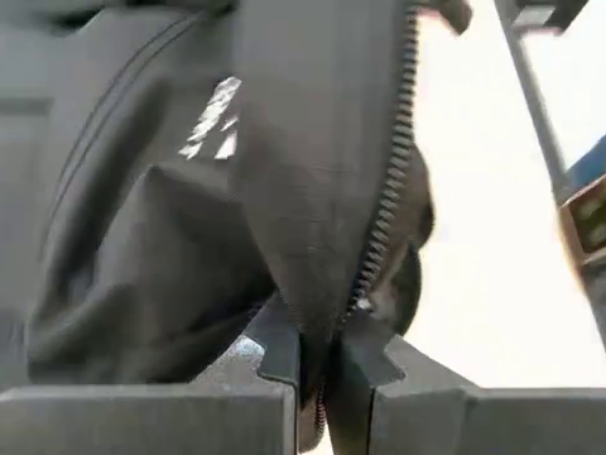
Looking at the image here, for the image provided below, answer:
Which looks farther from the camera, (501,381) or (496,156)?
(496,156)

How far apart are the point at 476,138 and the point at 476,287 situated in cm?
13.0

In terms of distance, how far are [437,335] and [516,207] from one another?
123mm

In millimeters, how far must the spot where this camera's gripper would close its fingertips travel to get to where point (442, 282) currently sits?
208

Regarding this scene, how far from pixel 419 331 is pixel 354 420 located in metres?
0.224

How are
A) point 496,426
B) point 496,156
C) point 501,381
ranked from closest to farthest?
point 496,426 < point 501,381 < point 496,156

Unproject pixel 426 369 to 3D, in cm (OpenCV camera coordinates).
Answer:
(1.9, 2.2, 6.4)

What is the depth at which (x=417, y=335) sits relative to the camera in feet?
0.907

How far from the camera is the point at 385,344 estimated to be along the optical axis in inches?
2.81

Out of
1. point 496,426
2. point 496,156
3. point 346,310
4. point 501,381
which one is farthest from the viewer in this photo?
point 496,156

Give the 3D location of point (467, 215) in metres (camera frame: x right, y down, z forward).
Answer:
(0.124, -0.009, 0.319)

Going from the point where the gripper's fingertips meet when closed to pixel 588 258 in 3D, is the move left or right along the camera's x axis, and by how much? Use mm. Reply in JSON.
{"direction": "right", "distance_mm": 184}

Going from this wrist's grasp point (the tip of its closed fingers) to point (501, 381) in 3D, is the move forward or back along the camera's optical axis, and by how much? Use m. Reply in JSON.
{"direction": "forward", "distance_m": 0.158}

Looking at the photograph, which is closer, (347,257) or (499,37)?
(347,257)

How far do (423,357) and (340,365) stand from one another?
1.5cm

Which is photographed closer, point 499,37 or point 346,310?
point 346,310

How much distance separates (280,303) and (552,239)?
292 millimetres

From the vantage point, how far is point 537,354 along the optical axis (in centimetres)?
27.8

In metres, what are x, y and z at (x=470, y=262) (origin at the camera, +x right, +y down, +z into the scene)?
(0.119, 0.025, 0.303)

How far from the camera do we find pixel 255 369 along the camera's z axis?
61 millimetres

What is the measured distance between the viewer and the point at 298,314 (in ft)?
0.275

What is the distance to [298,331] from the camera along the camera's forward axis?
0.250 feet

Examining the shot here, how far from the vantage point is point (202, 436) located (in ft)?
0.113

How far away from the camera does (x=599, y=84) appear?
15.37 inches

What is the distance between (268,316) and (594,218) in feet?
0.886

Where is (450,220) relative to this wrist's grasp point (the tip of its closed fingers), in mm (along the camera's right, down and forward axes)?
(108, -25, 206)

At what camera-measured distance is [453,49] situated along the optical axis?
1.297 feet
